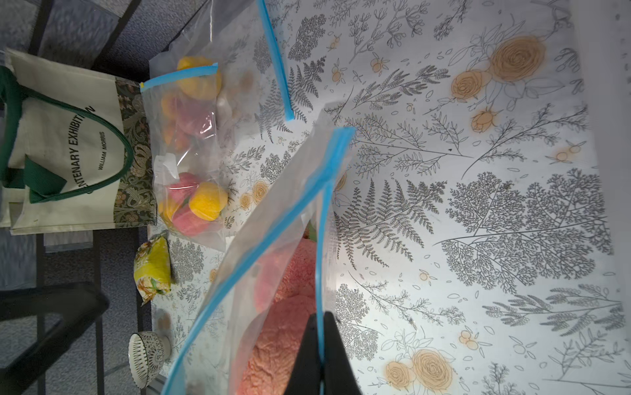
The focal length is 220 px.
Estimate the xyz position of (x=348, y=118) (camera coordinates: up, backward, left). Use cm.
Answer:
(10.1, -29.8, -4.0)

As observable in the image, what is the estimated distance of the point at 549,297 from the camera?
19.2 cm

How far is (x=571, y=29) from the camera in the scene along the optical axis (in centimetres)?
18.8

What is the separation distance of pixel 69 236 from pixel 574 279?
2.962 ft

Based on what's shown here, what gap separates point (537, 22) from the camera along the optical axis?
0.200 m

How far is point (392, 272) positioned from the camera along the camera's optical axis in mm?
263

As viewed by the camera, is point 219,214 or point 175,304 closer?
point 219,214

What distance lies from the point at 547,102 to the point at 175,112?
530 mm

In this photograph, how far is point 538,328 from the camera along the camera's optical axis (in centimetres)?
19.5

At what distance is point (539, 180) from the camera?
0.646ft

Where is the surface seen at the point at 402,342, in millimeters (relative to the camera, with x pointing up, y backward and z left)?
(-155, -256, -97)

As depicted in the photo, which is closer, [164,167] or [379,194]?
[379,194]

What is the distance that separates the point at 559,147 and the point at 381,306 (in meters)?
0.224

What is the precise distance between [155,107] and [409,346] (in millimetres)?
579

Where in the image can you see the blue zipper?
[318, 256]

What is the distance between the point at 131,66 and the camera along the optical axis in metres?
0.572

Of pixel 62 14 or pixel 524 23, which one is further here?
pixel 62 14

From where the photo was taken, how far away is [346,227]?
0.297m
